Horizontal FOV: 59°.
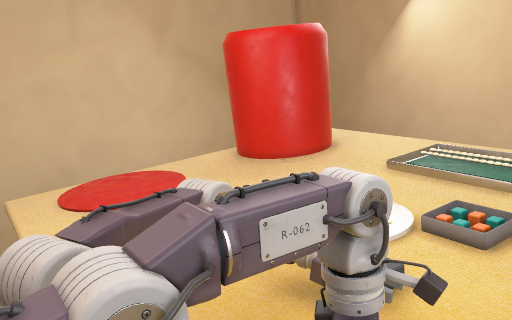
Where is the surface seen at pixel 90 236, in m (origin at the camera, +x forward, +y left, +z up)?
(0.580, 0.211, -0.098)

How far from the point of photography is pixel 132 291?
0.31 meters

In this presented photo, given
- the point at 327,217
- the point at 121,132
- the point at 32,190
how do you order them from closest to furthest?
the point at 327,217 < the point at 32,190 < the point at 121,132

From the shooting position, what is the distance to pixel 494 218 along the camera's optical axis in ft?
3.76

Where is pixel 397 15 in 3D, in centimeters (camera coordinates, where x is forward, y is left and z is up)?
(316.7, -98.5, 100.6)

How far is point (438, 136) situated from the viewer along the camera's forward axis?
310.5 centimetres

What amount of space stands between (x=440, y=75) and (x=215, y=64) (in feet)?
5.58

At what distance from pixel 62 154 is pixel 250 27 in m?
1.81

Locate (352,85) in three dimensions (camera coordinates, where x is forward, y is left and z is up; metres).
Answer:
(3.664, -0.777, 0.600)

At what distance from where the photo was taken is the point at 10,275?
1.762 feet

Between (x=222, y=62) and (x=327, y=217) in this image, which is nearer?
(x=327, y=217)

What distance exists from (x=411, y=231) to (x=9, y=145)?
2660 millimetres

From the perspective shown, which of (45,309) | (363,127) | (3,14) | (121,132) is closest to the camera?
(45,309)

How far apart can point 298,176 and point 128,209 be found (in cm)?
33.4

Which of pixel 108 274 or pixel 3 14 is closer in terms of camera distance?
pixel 108 274

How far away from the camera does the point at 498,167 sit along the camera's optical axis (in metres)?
1.60

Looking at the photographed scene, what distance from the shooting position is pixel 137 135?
339.9 centimetres

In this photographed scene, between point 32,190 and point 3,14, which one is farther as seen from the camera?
point 32,190

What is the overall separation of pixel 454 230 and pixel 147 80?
2716mm

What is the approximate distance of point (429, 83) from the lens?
10.083ft

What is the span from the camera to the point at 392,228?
3.961 ft

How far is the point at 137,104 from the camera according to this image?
132.53 inches

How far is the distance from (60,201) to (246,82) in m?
0.95
